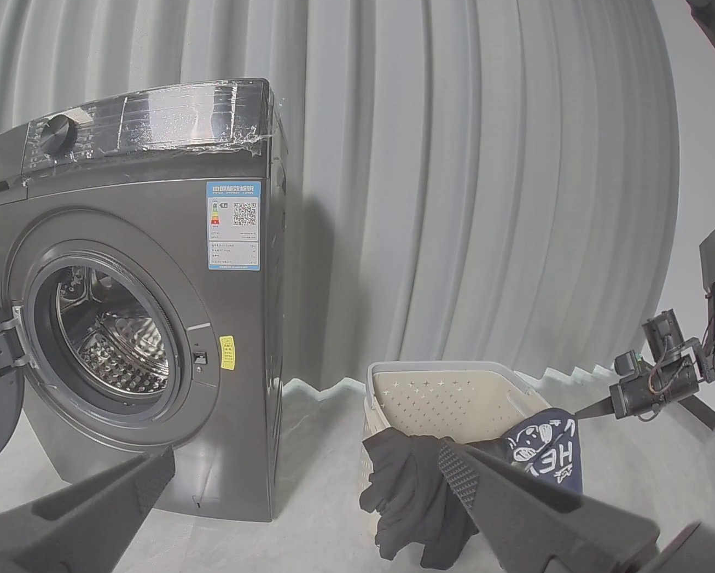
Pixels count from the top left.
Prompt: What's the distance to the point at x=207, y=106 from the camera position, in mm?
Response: about 275 mm

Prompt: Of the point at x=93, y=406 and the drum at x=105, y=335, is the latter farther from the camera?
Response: yes

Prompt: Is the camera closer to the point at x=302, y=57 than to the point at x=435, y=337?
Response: yes

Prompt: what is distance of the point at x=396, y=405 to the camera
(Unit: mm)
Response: about 688 mm

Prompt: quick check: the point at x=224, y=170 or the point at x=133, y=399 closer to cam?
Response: the point at x=224, y=170

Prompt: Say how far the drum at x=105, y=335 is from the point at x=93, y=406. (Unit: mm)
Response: about 301 mm

